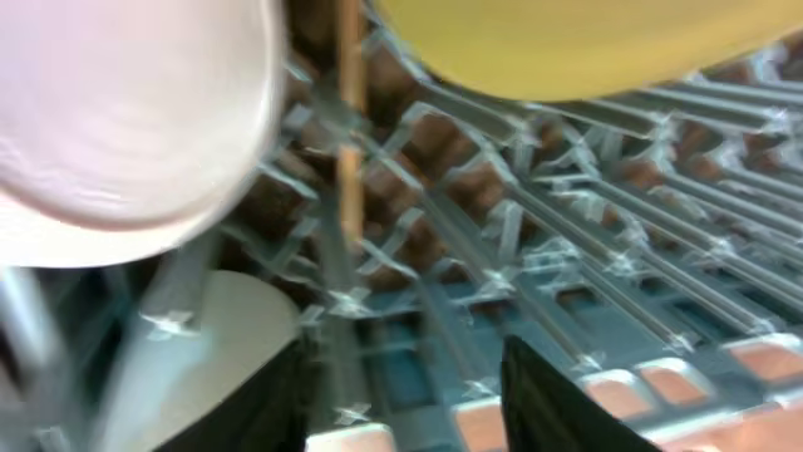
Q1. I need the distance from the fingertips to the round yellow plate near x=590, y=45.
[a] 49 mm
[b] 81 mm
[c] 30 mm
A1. [b]

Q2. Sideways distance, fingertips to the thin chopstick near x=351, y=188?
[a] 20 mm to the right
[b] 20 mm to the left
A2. [b]

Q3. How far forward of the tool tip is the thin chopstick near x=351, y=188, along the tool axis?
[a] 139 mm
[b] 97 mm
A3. [b]

